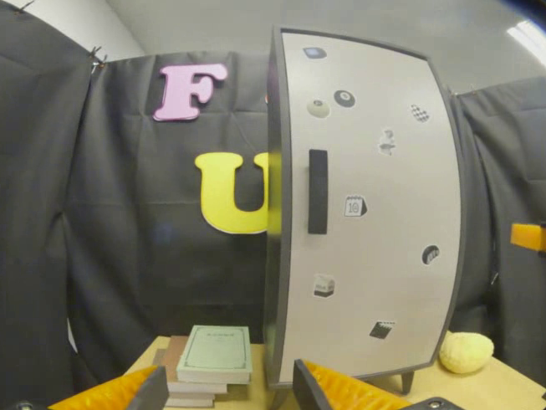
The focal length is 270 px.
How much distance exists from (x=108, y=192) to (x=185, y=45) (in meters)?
2.677

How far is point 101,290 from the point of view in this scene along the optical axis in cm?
76.4

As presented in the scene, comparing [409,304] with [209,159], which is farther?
[209,159]

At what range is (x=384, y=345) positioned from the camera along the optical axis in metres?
0.436

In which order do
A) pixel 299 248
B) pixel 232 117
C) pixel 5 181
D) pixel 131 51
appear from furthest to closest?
pixel 131 51, pixel 232 117, pixel 5 181, pixel 299 248

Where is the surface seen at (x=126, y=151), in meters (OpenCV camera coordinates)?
(-0.542, -0.246, 0.888)

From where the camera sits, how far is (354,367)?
0.431 metres

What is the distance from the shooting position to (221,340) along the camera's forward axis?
0.641 m

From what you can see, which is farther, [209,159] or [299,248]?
[209,159]

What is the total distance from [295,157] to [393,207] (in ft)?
0.661

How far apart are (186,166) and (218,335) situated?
656 mm

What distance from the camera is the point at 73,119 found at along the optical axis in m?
0.801

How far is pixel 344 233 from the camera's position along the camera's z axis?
17.32 inches

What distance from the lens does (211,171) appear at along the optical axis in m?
0.923

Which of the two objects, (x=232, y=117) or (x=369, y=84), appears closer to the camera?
(x=369, y=84)

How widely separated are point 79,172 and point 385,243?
101.3 centimetres

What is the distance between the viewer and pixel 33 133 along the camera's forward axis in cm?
60.4

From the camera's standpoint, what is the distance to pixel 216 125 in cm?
97.8

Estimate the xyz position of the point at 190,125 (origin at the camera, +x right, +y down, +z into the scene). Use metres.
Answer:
(-0.308, -0.360, 0.962)

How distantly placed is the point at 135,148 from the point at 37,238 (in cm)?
52.0

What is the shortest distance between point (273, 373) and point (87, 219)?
2.725 feet

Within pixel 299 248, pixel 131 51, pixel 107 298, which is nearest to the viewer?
pixel 299 248

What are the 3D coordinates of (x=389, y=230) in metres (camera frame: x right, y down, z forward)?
(0.210, 0.046, 0.447)
